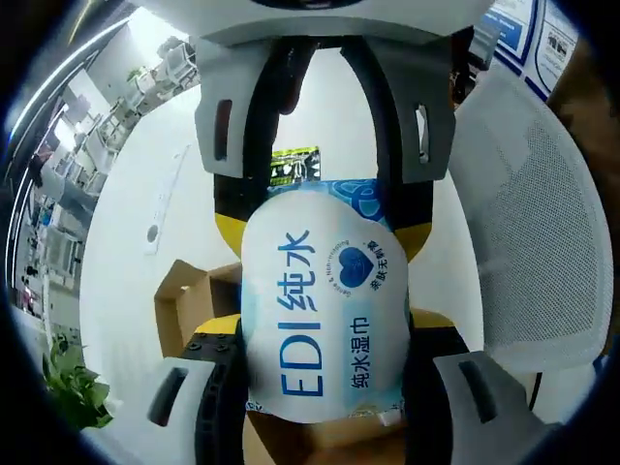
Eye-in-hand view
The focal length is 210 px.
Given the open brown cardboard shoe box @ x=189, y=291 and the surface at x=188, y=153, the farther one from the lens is the surface at x=188, y=153.
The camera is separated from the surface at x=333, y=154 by 34.0 centimeters.
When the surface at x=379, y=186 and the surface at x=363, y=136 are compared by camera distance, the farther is the surface at x=363, y=136.
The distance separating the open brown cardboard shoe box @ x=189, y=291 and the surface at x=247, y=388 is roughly 20.9 centimeters.
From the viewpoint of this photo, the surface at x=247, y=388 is 6.4 centimeters away.
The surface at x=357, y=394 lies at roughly 6.2 centimeters from the camera.
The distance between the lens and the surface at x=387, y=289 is 8.2 centimeters.
